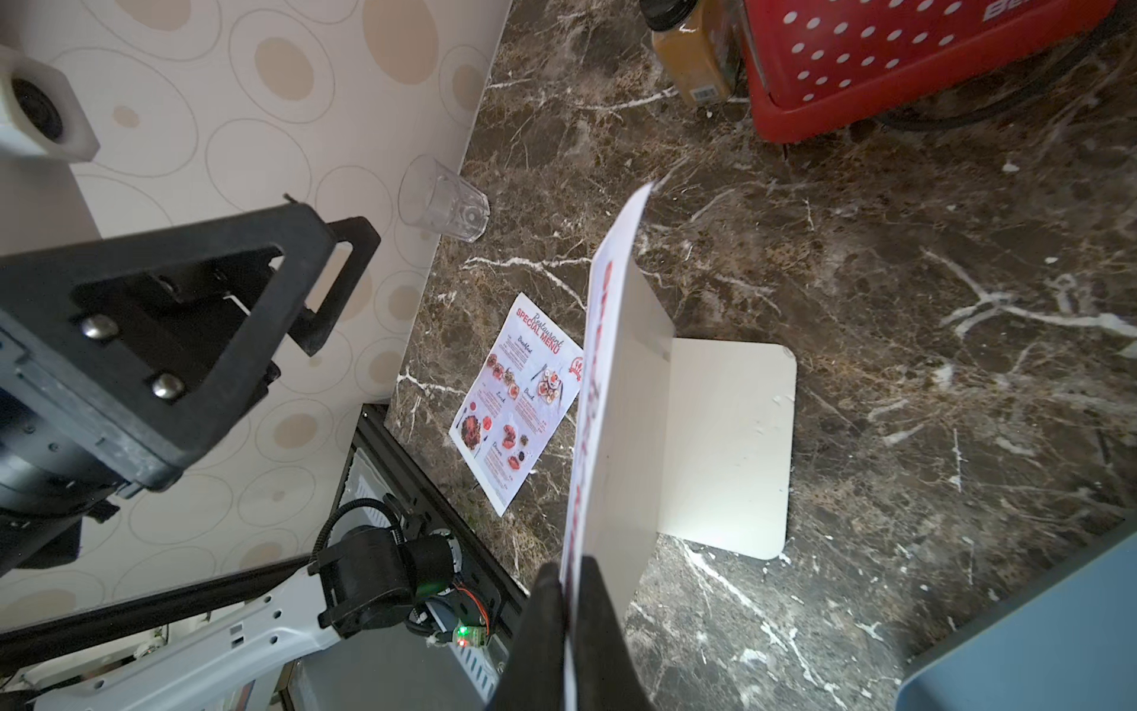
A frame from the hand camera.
In a depth visualization where nearer surfaces are drawn brighter, which would appear brighter, the menu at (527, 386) or the red toaster? Return JSON. -> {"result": "the red toaster"}
Does hugging the left side of the frame give more or less clearance from the red toaster than hugging the right side? Return JSON. -> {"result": "more"}
Suppose the image were accidentally flipped top-to-bottom. On which side of centre would the red toaster then be, right or left? Return JSON. -> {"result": "right"}
Cutting a taut straight cable from the camera to each object, which object, the red toaster or the menu, gets the longer cable? Return JSON. -> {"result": "the menu"}
Scrolling through this picture from its upper end, which of the menu or the small bottle at (693, 28) do you come across first? Return JSON. -> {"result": "the small bottle"}
